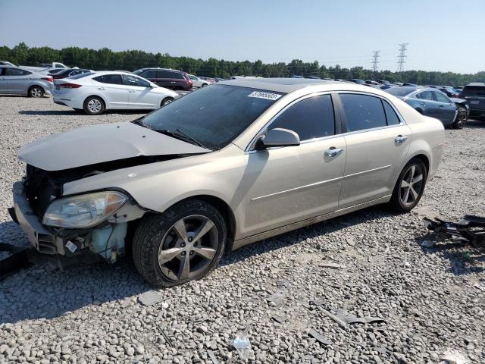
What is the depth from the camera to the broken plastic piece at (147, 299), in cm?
301.6
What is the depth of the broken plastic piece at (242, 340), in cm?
260.7
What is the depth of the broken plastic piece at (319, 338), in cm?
273.6
